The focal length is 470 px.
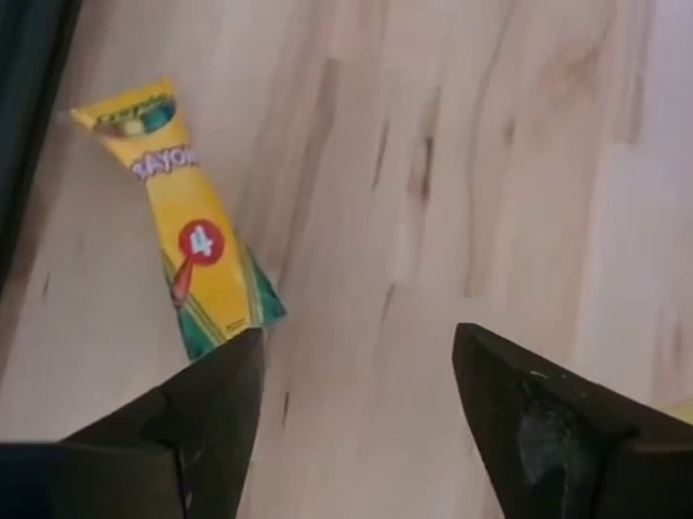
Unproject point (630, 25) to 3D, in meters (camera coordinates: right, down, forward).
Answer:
(0.136, -0.113, 0.231)

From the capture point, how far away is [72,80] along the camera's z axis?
170mm

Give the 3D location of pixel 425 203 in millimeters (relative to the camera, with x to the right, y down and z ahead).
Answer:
(33, -23, 200)

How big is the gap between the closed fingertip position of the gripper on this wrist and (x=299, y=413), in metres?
0.09

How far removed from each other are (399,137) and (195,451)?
0.536 ft

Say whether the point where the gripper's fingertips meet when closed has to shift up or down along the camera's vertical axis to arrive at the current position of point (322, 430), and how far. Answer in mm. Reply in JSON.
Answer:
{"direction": "down", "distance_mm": 47}

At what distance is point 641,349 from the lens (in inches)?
8.63

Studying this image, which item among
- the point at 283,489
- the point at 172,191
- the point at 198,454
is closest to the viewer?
the point at 198,454

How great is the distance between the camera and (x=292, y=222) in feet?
0.61

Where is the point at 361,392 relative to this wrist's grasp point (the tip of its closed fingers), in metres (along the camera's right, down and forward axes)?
(0.002, 0.033, 0.078)

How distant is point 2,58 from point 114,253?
7.6 cm

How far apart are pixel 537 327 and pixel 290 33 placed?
0.16 metres

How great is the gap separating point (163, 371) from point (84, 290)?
4.2 centimetres

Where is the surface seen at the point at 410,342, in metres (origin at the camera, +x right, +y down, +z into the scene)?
(0.026, 0.034, 0.194)

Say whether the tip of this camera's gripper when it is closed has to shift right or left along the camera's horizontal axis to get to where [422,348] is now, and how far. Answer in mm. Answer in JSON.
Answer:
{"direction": "right", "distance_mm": 27}

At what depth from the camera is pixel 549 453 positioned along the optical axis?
72mm

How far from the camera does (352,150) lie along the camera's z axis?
7.64 inches

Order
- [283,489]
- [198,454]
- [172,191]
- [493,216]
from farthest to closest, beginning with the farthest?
[493,216], [283,489], [172,191], [198,454]

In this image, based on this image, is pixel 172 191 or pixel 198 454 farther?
pixel 172 191

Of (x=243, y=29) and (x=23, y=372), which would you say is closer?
(x=23, y=372)

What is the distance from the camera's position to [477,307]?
20.2cm

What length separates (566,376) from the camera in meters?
0.08

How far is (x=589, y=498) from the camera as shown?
63mm

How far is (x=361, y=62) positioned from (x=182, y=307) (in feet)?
0.41

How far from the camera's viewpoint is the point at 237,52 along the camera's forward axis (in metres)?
0.19

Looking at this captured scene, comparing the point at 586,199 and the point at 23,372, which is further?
the point at 586,199
